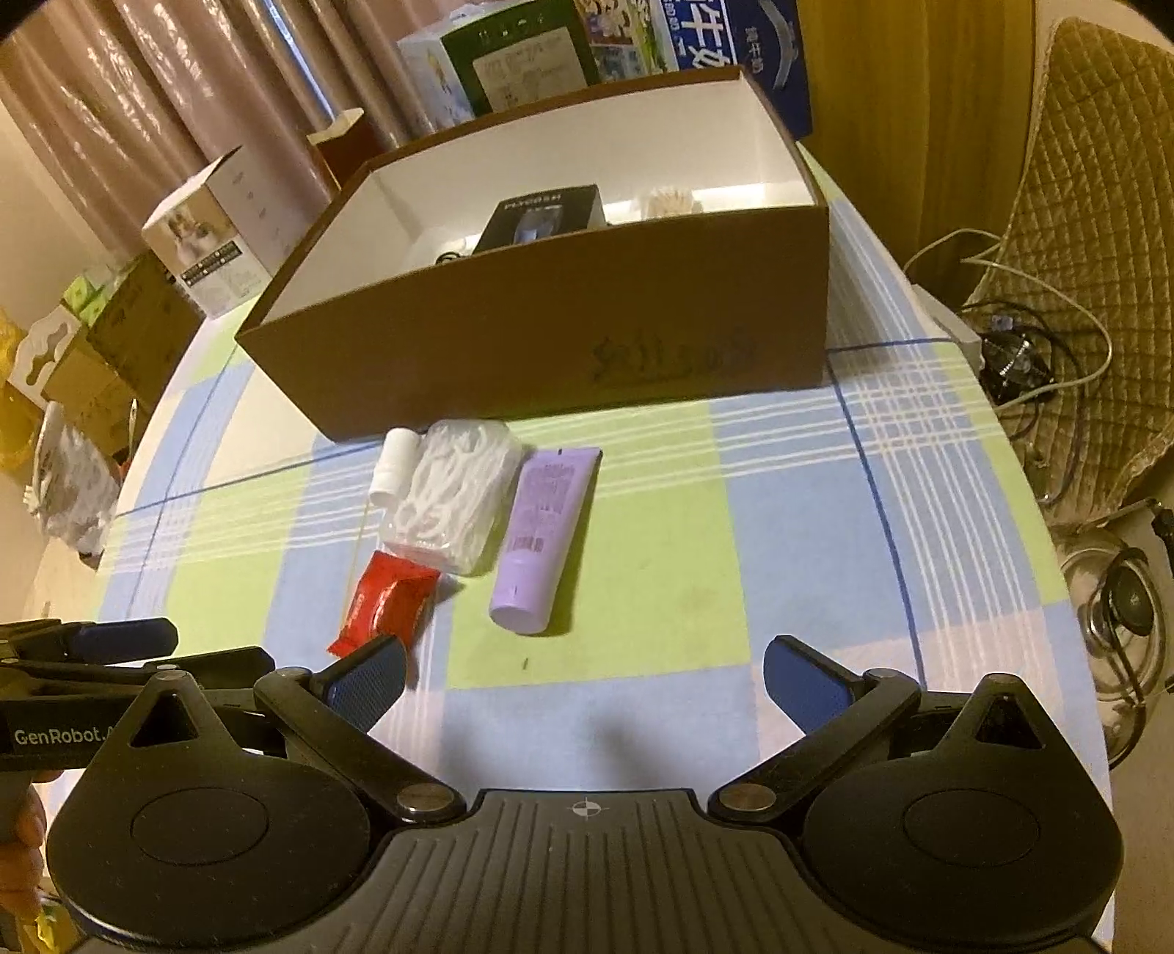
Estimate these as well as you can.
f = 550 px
the on-screen vertical direction for getting the brown open box at pixel (x=557, y=344) to the red packet at pixel (x=386, y=601) is down
The way the brown open box at pixel (x=557, y=344) must go, vertically in the frame, to land at the purple tube at pixel (x=543, y=529) is down.
With the camera unmoved, the horizontal direction the small white bottle at pixel (x=392, y=461) must move in to be centred is right.
